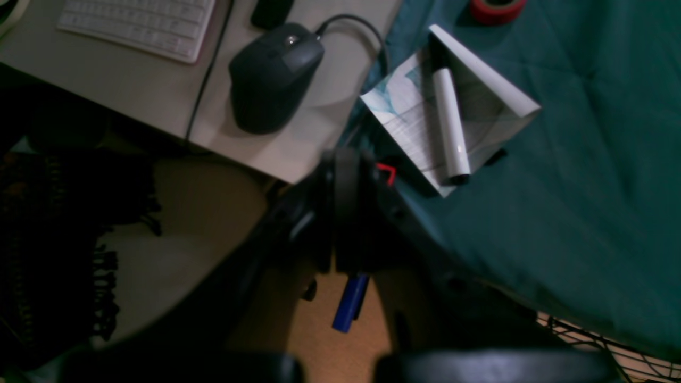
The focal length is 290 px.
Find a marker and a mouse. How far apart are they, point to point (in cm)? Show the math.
Marker: pixel (449, 127), depth ≈ 24.4 cm
Mouse: pixel (273, 75), depth ≈ 26.5 cm
Difference in the image plane ≈ 16.2 cm
Depth difference = 26.5 − 24.4 = 2.1 cm
Straight-line distance = √(difference in the image plane² + depth difference²) = √(16.2² + 2.1²) = 16.3 cm
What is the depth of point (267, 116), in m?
0.281
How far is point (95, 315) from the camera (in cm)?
68.5
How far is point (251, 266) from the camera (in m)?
0.066
